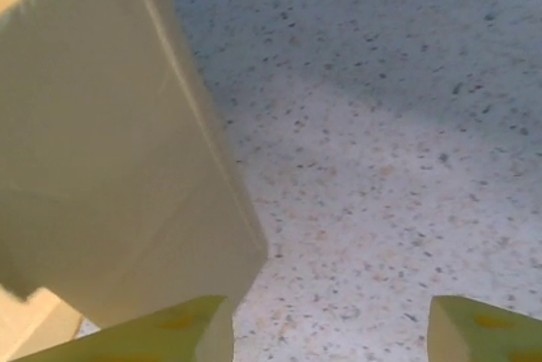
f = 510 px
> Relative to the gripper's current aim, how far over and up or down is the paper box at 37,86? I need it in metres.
Approximately 0.042 m left and 0.045 m up.
